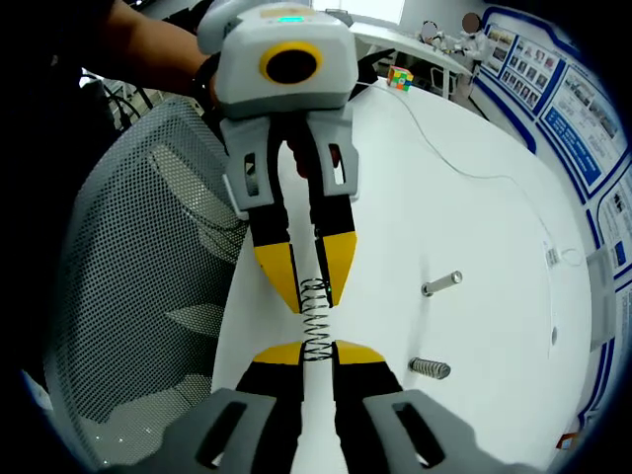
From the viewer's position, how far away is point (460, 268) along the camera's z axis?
22.4 centimetres

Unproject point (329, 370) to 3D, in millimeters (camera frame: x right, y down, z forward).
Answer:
(9, 121, 174)

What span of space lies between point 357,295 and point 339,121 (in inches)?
6.30

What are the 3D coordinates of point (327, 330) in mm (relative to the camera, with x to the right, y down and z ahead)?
(7, 83, 190)

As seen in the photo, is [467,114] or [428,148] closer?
[428,148]

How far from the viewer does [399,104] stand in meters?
0.379

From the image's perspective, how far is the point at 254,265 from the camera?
21.2cm

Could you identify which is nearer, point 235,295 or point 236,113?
point 236,113

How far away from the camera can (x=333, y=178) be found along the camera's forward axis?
116 mm

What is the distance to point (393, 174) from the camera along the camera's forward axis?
27.7cm

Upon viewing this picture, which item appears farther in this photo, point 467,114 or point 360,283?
point 467,114

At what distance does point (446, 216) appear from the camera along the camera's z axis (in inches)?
10.01

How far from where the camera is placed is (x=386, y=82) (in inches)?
17.34

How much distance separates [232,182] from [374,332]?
0.597ft

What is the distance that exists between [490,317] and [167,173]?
0.409 metres

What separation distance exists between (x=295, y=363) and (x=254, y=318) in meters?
0.128

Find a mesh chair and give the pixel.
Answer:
(149,247)

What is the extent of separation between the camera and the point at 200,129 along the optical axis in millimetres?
159
